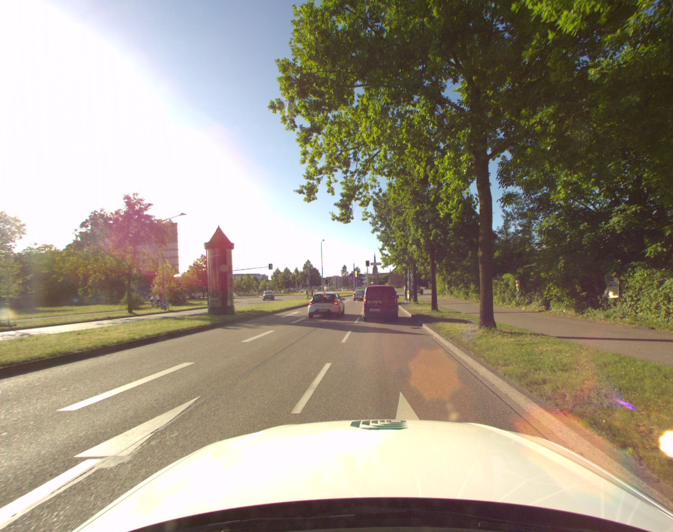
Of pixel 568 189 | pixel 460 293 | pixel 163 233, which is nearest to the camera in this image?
pixel 568 189

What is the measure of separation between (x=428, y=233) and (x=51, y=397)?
52.8 feet

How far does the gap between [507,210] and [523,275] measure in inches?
352

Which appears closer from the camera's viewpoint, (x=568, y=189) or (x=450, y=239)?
(x=568, y=189)

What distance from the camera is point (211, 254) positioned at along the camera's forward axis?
70.0ft

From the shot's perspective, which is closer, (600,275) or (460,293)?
(600,275)

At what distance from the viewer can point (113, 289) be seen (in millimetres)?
83413

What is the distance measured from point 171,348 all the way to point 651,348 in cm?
1185

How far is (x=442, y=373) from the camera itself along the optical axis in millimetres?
5968

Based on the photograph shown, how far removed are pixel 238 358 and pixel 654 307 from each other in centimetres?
1242

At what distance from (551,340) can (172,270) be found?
210 feet

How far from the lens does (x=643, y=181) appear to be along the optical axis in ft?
19.7

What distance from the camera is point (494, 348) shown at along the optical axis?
7111mm

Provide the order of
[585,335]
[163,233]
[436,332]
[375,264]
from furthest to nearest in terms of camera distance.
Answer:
[375,264]
[163,233]
[436,332]
[585,335]

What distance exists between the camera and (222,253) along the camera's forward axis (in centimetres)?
2120

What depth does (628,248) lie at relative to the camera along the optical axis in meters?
11.2

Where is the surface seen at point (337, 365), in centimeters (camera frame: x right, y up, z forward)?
(3, -205, 708)

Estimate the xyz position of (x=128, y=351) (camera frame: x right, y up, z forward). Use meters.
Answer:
(-5.56, -2.31, 9.80)

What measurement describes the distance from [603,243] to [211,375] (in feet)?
51.0

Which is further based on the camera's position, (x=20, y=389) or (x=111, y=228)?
(x=111, y=228)

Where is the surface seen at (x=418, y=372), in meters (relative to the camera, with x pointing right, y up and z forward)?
(1.55, -1.98, 6.17)

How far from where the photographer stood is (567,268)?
492 inches

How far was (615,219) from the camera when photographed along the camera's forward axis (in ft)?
35.6
